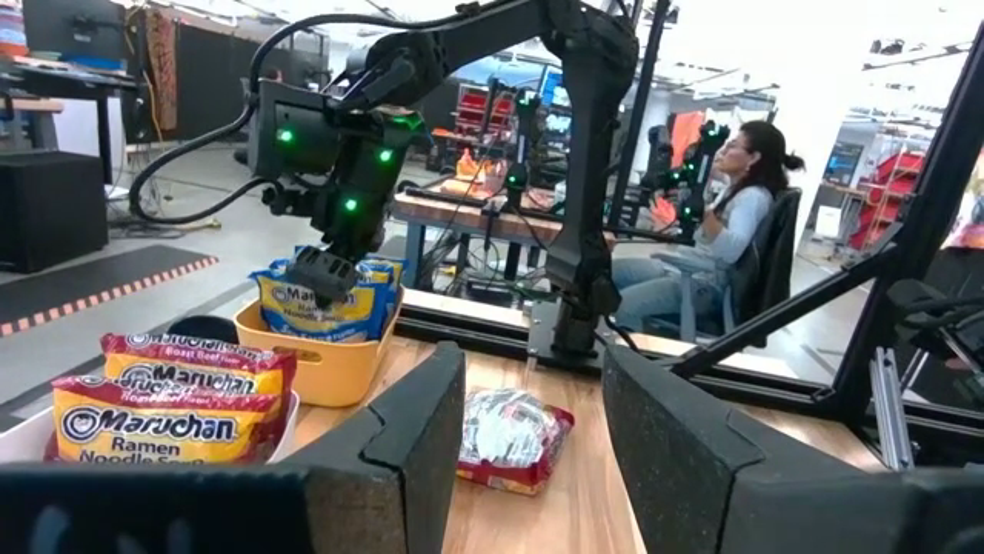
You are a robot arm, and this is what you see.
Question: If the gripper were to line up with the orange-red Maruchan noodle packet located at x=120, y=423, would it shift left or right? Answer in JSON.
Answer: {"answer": "left"}

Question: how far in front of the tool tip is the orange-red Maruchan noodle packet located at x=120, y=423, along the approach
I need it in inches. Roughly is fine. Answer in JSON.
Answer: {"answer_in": 6}

